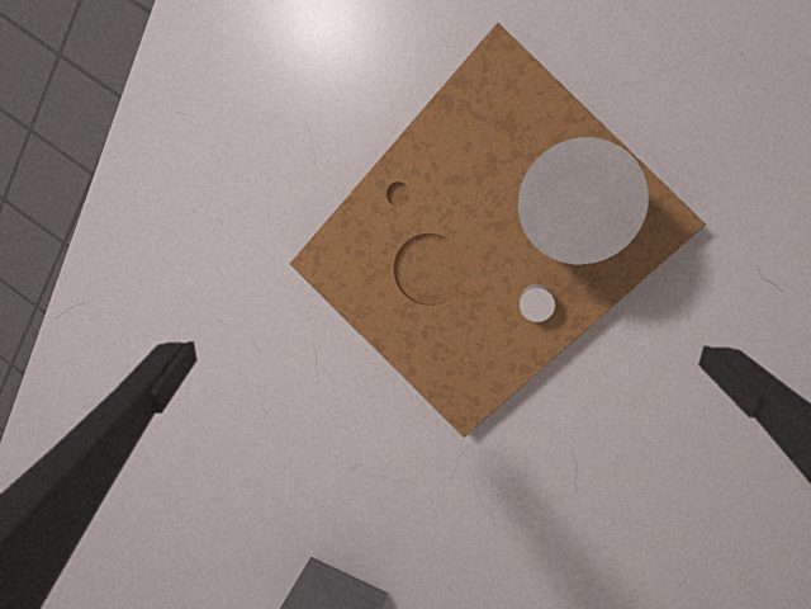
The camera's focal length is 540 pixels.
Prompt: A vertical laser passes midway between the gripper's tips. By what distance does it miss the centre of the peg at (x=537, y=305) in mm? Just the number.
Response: 19

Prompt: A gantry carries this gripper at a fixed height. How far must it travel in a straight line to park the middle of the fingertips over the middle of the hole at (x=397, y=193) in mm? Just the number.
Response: 44

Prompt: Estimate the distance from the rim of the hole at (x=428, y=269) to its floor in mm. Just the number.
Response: 3

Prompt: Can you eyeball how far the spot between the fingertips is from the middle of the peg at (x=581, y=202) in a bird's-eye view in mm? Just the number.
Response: 40

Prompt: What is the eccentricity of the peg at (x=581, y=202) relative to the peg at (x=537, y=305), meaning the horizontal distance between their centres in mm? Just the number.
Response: 35

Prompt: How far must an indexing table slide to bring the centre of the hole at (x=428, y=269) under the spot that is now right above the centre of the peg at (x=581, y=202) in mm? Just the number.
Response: 53

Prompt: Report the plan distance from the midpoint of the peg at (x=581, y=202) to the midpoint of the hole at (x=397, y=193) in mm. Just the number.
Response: 59

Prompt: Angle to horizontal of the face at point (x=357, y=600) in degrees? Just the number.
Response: 90

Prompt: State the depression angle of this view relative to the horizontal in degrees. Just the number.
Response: 74

